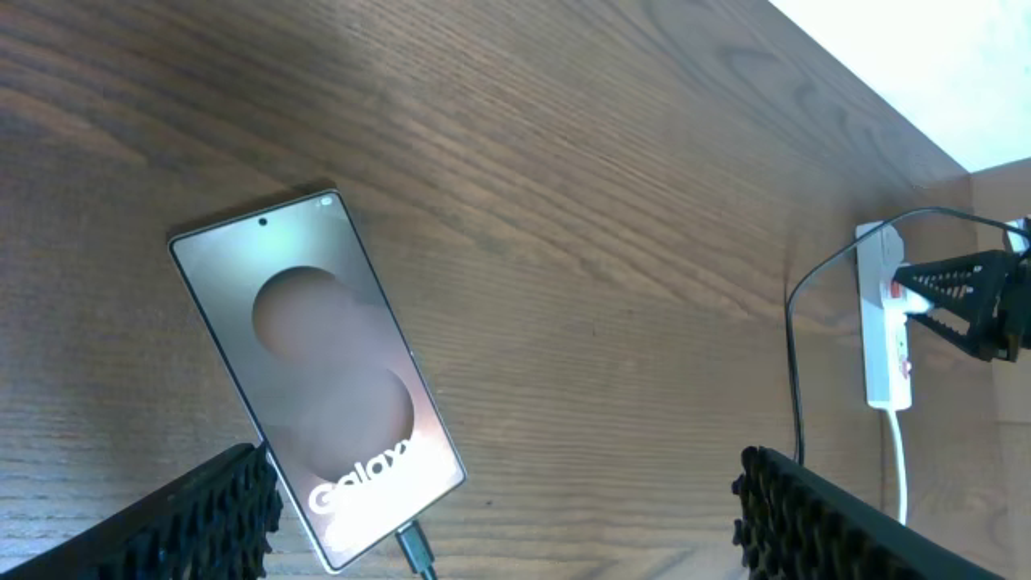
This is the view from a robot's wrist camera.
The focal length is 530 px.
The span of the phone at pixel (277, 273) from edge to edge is 8 centimeters.
